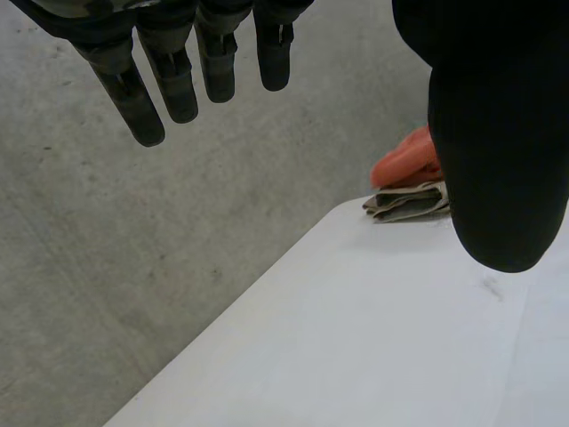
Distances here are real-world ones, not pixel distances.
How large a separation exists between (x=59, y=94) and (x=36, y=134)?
0.277 ft

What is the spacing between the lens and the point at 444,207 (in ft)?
1.918

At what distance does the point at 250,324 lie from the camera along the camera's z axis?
0.612m

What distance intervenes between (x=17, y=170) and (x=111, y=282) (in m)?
0.229

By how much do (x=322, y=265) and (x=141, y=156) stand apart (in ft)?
1.340

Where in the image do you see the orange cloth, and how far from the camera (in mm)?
(404, 164), 629 mm

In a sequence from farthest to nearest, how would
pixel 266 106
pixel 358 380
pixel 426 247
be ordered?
pixel 266 106
pixel 426 247
pixel 358 380

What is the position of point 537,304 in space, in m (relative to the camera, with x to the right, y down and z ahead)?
(0.246, 0.086, 0.338)

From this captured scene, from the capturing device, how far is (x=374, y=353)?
38.7 cm

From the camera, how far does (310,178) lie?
97.6cm

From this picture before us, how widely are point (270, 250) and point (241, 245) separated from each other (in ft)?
0.275

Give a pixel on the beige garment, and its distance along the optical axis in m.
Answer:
(409, 203), 0.654 m

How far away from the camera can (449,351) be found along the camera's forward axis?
1.112 ft

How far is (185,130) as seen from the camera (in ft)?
2.440

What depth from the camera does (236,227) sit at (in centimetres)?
78.9

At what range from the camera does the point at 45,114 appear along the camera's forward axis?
1.895 ft

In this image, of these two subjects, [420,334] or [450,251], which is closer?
[420,334]

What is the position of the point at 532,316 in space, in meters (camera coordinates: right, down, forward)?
(0.234, 0.095, 0.328)

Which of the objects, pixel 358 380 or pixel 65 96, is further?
pixel 65 96
